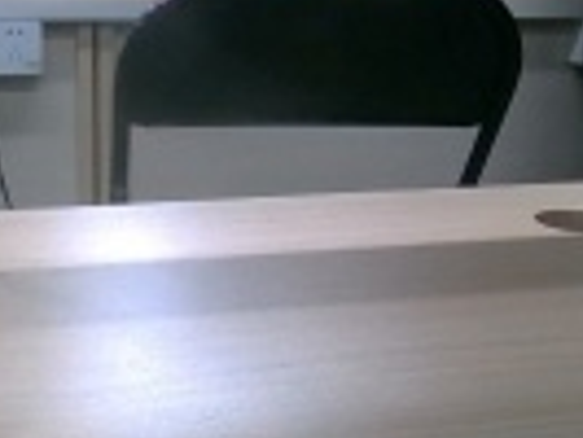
**Question:** how far is it the spot at pixel <63, 190> to the spot at pixel <330, 186>
[centimeters]
**Answer:** 46 cm or so.

**Question:** Between the spot at pixel <344, 387> and the spot at pixel <576, 19>, what's the distance (centimeters)?
**Answer:** Roughly 156 cm in a straight line.

**Question:** Depth reading at the spot at pixel <576, 19> (centimeters)?
**Answer:** The depth is 178 cm.

**Question:** how far away is the spot at pixel <466, 89> from the camera in this shot
[centimeters]
**Answer:** Roughly 112 cm from the viewpoint.

